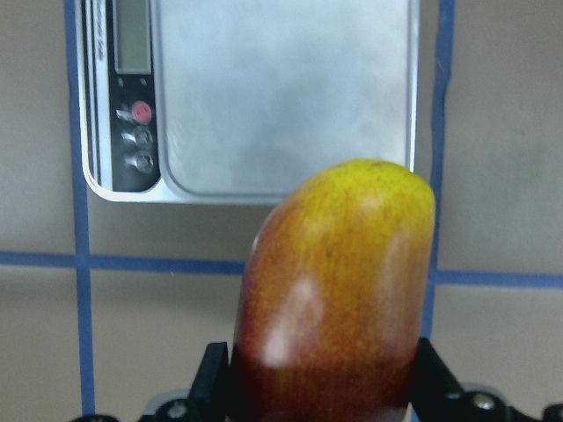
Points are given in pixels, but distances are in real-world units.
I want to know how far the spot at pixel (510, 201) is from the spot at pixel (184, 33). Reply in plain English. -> Between the spot at pixel (510, 201) and the spot at pixel (184, 33), the distance is 0.229 m.
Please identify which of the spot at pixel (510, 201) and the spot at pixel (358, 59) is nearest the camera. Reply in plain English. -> Looking at the spot at pixel (510, 201) and the spot at pixel (358, 59), the camera sits closer to the spot at pixel (358, 59).
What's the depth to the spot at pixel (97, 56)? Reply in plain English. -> Looking through the camera, the spot at pixel (97, 56) is about 0.245 m away.
